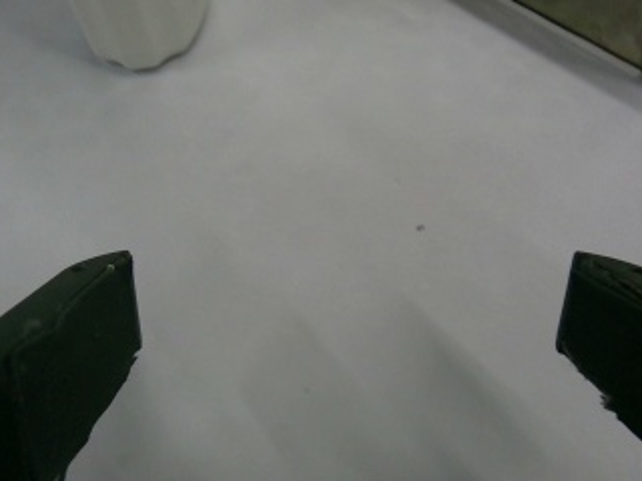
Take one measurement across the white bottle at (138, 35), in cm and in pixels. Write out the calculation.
True size ≈ 4.4 cm
Edges: (85, 35), (195, 35)
Size in pixels = 195 − 85 = 110 px
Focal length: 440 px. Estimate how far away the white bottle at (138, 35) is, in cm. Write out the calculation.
Distance from the camera = focal length × true size ÷ size in pixels = 440 × 4.4 ÷ 110 = 17.6 cm
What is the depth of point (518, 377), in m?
0.122
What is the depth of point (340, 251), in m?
0.143
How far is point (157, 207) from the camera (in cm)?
15.2
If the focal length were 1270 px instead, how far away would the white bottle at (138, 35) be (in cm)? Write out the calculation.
Distance from the camera = focal length × true size ÷ size in pixels = 1270 × 4.4 ÷ 110 = 50.8 cm
